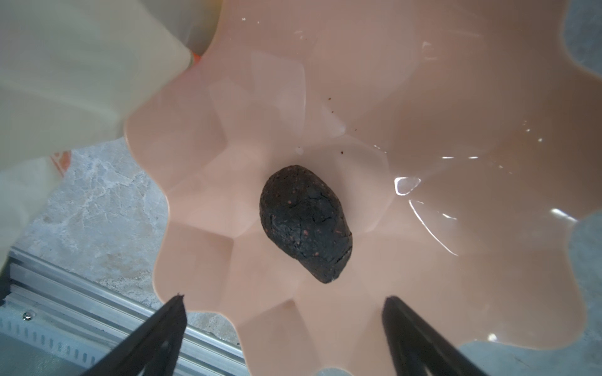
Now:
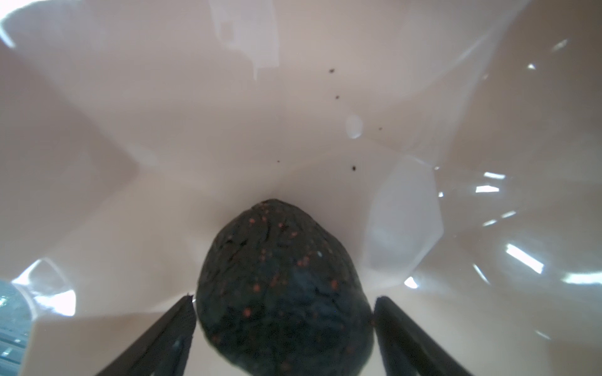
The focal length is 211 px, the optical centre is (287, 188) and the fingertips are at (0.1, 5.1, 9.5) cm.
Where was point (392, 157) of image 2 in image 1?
[363, 146]
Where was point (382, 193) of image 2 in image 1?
[359, 168]
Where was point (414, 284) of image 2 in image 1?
[380, 229]
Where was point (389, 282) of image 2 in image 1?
[365, 229]
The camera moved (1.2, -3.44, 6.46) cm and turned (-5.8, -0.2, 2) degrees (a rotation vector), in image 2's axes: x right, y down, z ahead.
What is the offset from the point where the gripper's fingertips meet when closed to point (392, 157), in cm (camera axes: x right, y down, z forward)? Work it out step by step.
Match in image 1: (363, 146)
Lens distortion: small, but non-square pixels can throw off triangulation
Depth ~ 8.5 cm
Right of the camera = (x - centre x) * depth / focal length = (392 - 287) * 8.5 / 211 = 4.2 cm
Down from the camera = (y - centre y) * depth / focal length = (157 - 188) * 8.5 / 211 = -1.2 cm
Offset = (right, down, depth) - fingertips = (4.2, -1.2, 8.5) - (0.1, 5.1, 9.5) = (4.1, -6.3, -1.0) cm
Is that point where the fingertips would close? no
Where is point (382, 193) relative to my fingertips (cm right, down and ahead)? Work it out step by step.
Match in image 1: (359, 168)
Lens distortion: small
With the camera's turn undone = (359, 168) rotated by (5.8, 0.2, -2) degrees = (360, 144)
Shift in y = 144 - 193 = -49 px
Pixels from centre = 144 - 188 = -44 px
Depth = (focal length * move down - pixels from centre * move ahead) / shift = (211 * (-3.44) - (-44) * 6.46) / (-49) = (-725.84 - (-284.24)) / (-49) = -441.6 / (-49) = 9.0 cm
Right of the camera = (x - centre x) * depth / focal length = (382 - 287) * 9.0 / 211 = 4.1 cm
Down from the camera = (y - centre y) * depth / focal length = (193 - 188) * 9.0 / 211 = 0.2 cm
Offset = (right, down, depth) - fingertips = (4.1, 0.2, 9.0) - (0.1, 5.1, 9.5) = (4.0, -4.9, -0.5) cm
Is that point where the fingertips would close? no
